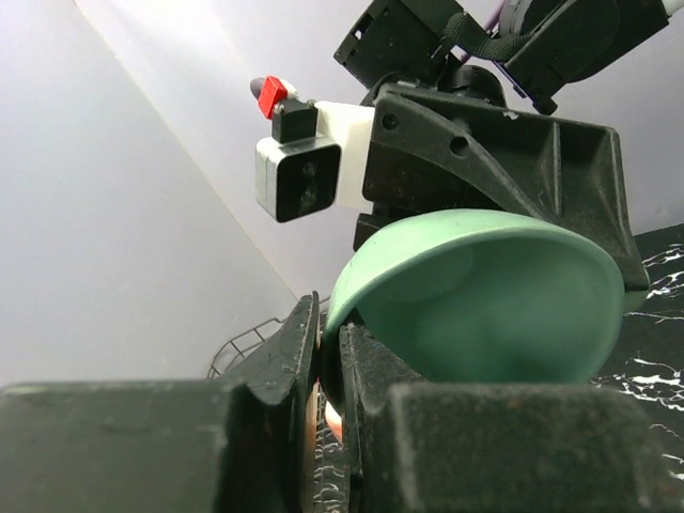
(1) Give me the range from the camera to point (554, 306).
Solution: Roughly 147 mm.
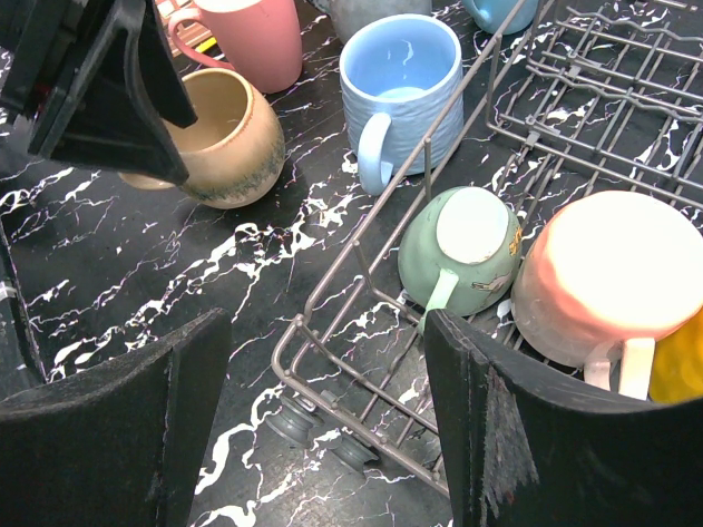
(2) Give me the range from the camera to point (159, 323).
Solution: Roughly 363 mm.
